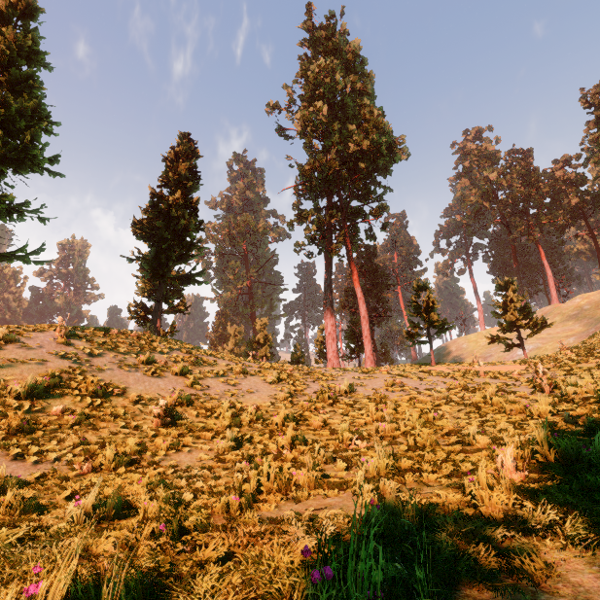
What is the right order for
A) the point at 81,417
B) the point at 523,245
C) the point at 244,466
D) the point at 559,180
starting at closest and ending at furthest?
the point at 244,466
the point at 81,417
the point at 559,180
the point at 523,245

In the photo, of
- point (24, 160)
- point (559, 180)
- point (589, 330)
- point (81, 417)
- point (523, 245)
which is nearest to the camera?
point (81, 417)

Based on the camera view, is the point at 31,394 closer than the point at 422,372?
Yes

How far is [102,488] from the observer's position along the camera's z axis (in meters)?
4.50

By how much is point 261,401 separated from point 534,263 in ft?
239

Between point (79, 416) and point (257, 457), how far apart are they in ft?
15.9

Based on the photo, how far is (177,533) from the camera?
2793mm

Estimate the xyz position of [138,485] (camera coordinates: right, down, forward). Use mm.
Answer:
(-2376, 2724, 4561)

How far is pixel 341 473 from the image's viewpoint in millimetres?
5071

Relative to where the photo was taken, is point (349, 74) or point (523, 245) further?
point (523, 245)

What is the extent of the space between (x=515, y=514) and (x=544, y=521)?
274 mm

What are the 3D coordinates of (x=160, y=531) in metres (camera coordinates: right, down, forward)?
(-1.22, 2.02, 2.71)

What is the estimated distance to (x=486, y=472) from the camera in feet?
13.1

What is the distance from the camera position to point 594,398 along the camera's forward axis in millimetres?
7000

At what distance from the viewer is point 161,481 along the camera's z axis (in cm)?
471

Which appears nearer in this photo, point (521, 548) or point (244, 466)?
point (521, 548)

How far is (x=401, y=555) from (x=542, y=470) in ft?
7.89

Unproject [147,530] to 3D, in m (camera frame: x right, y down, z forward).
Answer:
(-1.35, 2.03, 2.73)

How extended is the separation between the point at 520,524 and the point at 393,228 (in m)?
76.0

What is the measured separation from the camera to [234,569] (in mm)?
2085

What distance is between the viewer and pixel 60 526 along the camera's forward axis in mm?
3044

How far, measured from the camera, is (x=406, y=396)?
35.4ft

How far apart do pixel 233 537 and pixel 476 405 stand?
8599mm
